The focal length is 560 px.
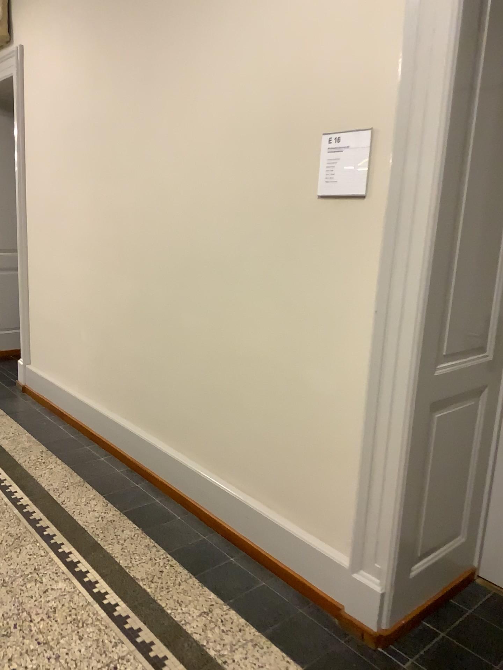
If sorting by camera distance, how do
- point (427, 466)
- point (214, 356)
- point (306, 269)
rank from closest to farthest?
point (427, 466)
point (306, 269)
point (214, 356)

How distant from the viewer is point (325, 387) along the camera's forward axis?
2.06 metres

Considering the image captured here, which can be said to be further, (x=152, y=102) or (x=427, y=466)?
(x=152, y=102)

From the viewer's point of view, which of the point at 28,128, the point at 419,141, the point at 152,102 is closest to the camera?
the point at 419,141

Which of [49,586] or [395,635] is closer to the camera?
[395,635]

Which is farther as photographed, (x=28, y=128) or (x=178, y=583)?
(x=28, y=128)

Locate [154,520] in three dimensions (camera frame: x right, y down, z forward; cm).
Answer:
(-45, 90, 259)

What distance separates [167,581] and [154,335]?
4.04ft

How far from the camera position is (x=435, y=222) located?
1686 millimetres

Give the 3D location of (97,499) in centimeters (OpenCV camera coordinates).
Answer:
(-76, 85, 274)

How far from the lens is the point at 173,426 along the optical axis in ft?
9.50

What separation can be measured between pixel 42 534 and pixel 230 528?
83cm

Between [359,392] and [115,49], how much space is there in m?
2.27

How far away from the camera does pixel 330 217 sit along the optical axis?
1.97 meters

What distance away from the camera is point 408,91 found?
165 cm

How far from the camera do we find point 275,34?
208 centimetres

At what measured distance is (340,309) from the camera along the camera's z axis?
197 cm

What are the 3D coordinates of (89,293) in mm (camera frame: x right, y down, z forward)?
(-1004, -215, 3457)

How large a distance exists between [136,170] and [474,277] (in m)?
1.85

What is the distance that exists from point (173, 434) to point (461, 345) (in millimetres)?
1597

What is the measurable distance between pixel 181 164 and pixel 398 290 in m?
1.35

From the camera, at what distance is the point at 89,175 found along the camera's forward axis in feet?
10.9

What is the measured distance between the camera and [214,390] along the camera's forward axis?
258 centimetres
